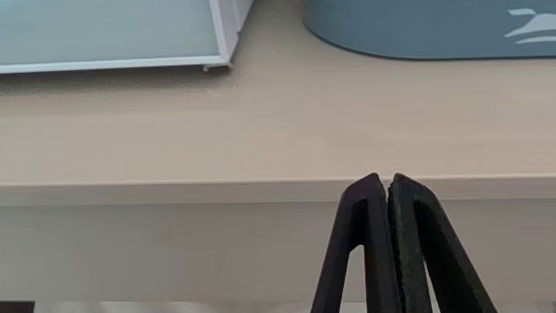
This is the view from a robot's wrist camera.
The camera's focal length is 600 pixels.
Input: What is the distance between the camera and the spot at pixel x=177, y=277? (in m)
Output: 0.368 m
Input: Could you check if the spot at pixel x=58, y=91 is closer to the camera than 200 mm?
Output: No
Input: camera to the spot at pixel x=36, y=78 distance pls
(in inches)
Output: 17.3 in
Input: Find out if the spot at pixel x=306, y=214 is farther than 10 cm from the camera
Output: Yes
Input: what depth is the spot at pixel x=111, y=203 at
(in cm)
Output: 33.2 cm
